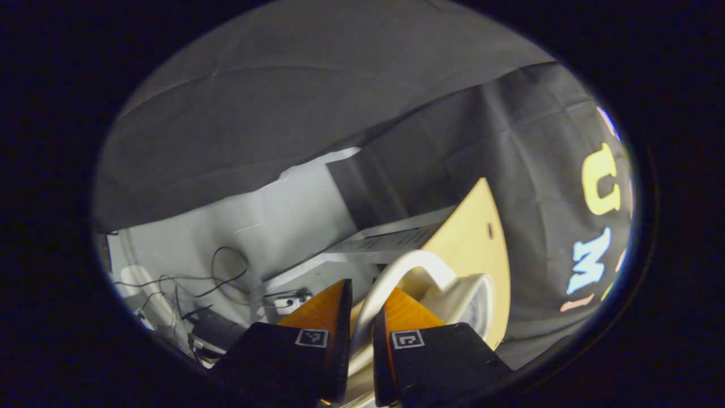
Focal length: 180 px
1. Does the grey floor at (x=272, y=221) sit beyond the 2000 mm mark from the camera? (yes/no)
No
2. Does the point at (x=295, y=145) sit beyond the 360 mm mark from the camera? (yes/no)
Yes
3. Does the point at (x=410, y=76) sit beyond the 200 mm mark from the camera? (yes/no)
Yes
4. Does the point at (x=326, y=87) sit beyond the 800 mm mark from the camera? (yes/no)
No
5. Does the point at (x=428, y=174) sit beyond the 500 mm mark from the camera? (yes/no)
Yes
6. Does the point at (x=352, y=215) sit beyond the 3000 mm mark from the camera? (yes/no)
No
